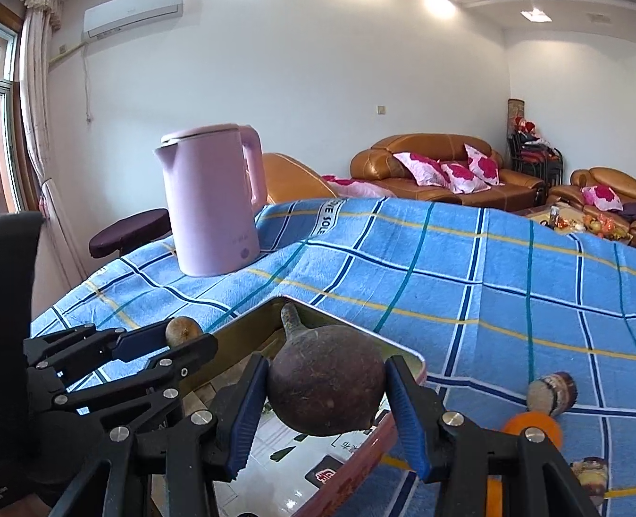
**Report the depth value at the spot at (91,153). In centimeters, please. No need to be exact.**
Measured from the camera, the spot at (91,153) is 158 cm away.

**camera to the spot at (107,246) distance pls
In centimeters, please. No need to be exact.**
The spot at (107,246) appears at a camera distance of 140 cm.

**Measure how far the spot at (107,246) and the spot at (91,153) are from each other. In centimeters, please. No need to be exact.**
Going straight from the spot at (107,246) to the spot at (91,153) covers 87 cm.

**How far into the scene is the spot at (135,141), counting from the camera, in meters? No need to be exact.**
The camera is separated from the spot at (135,141) by 1.73 m.

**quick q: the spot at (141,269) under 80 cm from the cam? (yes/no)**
Yes.

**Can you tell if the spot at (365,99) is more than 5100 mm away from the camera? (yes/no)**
No.

